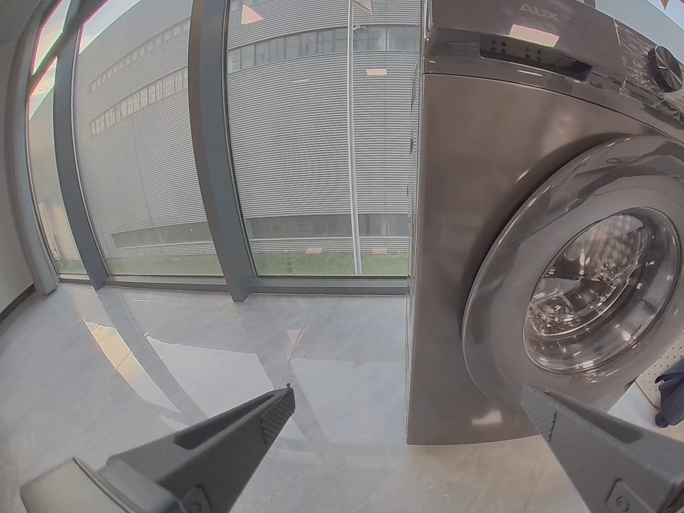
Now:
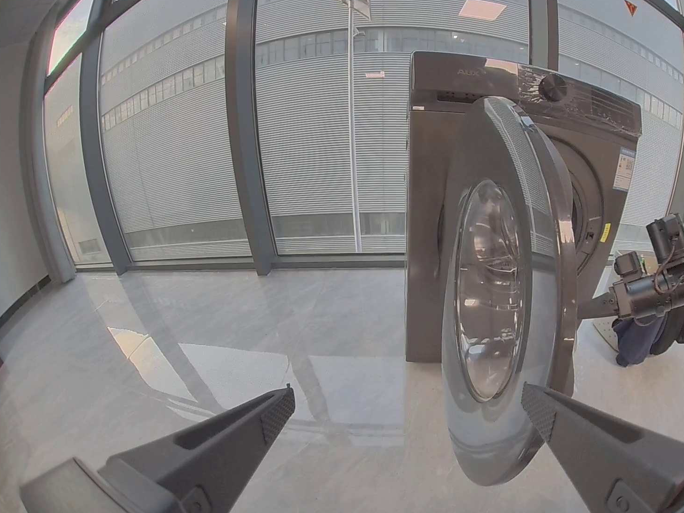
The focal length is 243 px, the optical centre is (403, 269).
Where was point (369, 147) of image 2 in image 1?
[370, 151]
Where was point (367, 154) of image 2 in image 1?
[367, 158]
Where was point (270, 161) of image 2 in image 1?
[245, 166]
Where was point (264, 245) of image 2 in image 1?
[240, 267]
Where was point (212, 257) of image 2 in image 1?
[188, 276]
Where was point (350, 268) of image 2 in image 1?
[342, 295]
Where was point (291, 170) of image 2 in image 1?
[269, 177]
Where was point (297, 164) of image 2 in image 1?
[276, 169]
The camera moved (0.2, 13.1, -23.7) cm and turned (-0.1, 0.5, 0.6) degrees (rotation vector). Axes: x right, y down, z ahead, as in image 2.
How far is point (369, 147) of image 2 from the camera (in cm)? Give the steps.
Same point in image 1: (370, 151)
Lens distortion: too large to triangulate
Depth by eye: about 113.1 cm
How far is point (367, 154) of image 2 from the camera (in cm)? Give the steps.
Same point in image 1: (367, 158)
Lens distortion: too large to triangulate
Depth by eye: about 114.9 cm
